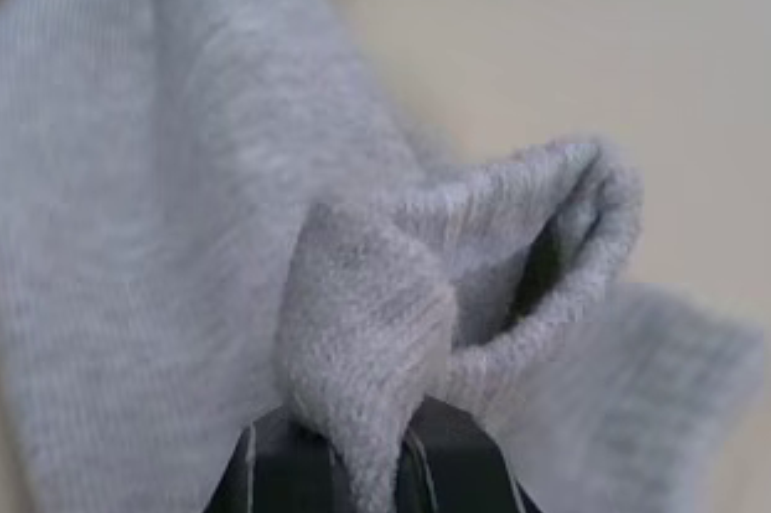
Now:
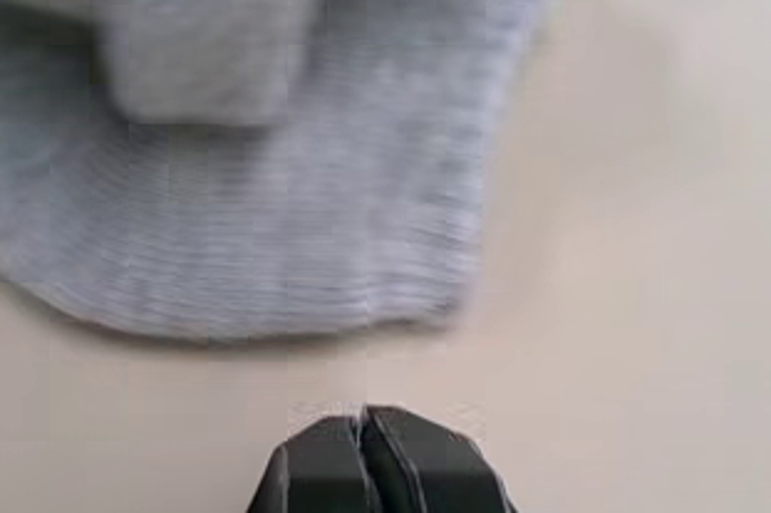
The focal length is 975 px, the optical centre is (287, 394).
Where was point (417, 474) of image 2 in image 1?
on the gripper
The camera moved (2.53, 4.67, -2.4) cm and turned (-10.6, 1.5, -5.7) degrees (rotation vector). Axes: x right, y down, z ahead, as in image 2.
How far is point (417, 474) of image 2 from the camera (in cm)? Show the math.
Same point in image 1: it moves with the camera, so can't triangulate
Depth ~ 7.4 cm
